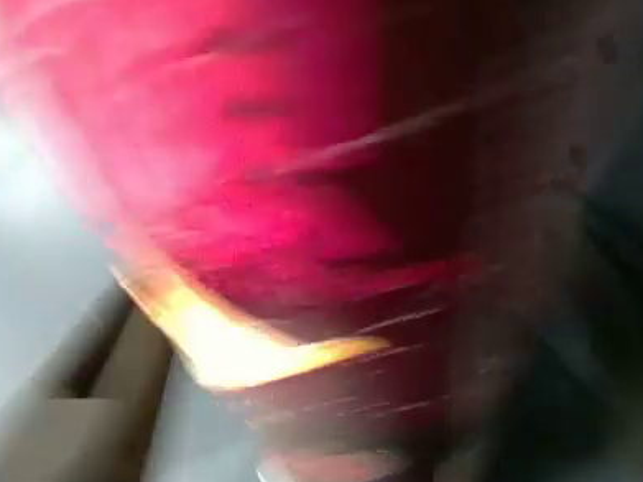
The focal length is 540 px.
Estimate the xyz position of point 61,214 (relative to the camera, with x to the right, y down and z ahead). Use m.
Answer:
(-0.128, -0.013, 0.275)

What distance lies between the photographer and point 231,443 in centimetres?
18.1

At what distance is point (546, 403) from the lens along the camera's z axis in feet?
0.541

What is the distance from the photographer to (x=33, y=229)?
0.271 m

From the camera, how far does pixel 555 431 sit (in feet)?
0.526

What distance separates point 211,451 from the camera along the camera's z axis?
181mm

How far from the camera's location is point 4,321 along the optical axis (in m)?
0.234

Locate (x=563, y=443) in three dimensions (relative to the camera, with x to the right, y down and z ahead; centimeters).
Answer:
(7.3, 6.1, 15.8)

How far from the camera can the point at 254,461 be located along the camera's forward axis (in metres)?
0.174

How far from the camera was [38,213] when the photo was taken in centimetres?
27.9

